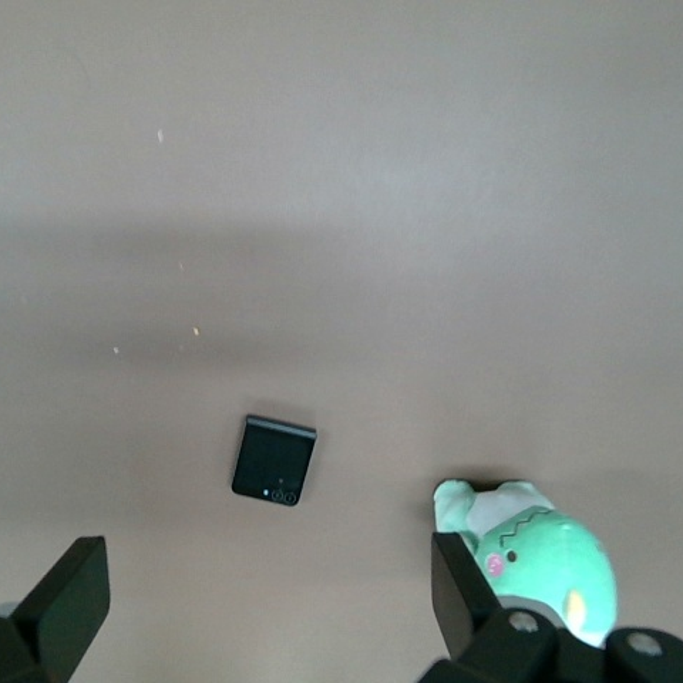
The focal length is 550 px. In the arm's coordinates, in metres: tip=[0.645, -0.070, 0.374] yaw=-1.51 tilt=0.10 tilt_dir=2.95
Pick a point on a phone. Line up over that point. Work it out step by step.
Phone: pixel (276, 448)
Spot straight below the gripper: (300, 324)
Offset right in the picture ≈ -0.026 m
Offset up in the picture ≈ -0.124 m
Picture right, in the arm's axes = (cos(yaw), sin(yaw)) = (cos(-1.51), sin(-1.51)) = (0.061, -0.998)
Picture up, in the arm's axes = (-sin(yaw), cos(yaw)) = (0.998, 0.061)
Move = offset right × picture right + offset up × picture up = -0.026 × (0.061, -0.998) + (-0.124) × (0.998, 0.061) = (-0.125, 0.018) m
Target = tip + move = (0.645, -0.070) + (-0.125, 0.018) = (0.520, -0.052) m
Distance to move = √((-0.125)² + 0.018²) = 0.126 m
Lined up before the move (within 0.02 m)? 0.126 ≥ 0.02, so no
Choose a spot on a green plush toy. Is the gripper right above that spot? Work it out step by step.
Green plush toy: pixel (535, 554)
Spot straight below the gripper: (300, 324)
Offset right in the picture ≈ 0.176 m
Offset up in the picture ≈ -0.149 m
Picture right, in the arm's axes = (cos(yaw), sin(yaw)) = (cos(-1.51), sin(-1.51)) = (0.061, -0.998)
Picture up, in the arm's axes = (-sin(yaw), cos(yaw)) = (0.998, 0.061)
Move = offset right × picture right + offset up × picture up = 0.176 × (0.061, -0.998) + (-0.149) × (0.998, 0.061) = (-0.138, -0.185) m
Target = tip + move = (0.645, -0.070) + (-0.138, -0.185) = (0.507, -0.255) m
Distance to move = √((-0.138)² + (-0.185)²) = 0.231 m
Lined up (within 0.02 m)? 0.231 ≥ 0.02, so no
